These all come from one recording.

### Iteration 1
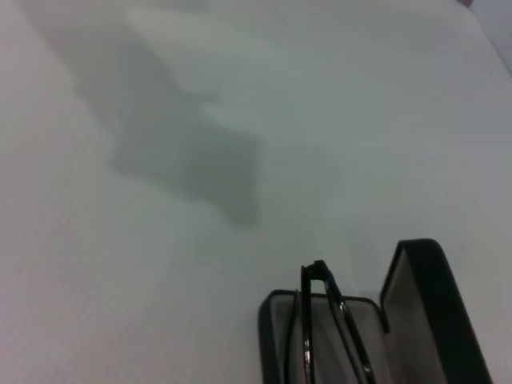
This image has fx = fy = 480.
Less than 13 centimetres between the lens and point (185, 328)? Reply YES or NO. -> NO

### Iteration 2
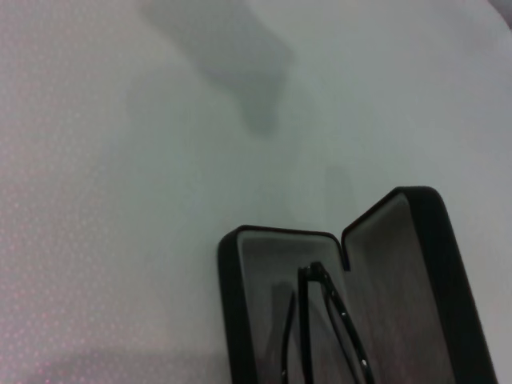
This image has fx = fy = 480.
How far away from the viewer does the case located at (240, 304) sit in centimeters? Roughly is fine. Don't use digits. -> eighteen centimetres
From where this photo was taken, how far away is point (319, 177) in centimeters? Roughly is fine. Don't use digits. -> twenty-five centimetres
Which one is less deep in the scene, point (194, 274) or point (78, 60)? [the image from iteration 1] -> point (194, 274)
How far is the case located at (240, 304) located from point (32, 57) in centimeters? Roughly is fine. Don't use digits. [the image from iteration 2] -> twelve centimetres
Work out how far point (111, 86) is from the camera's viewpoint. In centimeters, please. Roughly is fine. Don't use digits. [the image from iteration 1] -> twenty-eight centimetres
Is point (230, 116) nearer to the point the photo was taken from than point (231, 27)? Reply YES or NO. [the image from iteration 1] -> YES
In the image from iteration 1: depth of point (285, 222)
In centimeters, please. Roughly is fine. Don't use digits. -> twenty-six centimetres
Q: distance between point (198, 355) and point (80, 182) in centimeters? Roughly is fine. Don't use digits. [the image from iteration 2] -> seven centimetres
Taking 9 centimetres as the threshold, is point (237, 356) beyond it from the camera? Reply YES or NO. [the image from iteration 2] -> YES
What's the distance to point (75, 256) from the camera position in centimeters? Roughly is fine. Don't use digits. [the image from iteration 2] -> sixteen centimetres
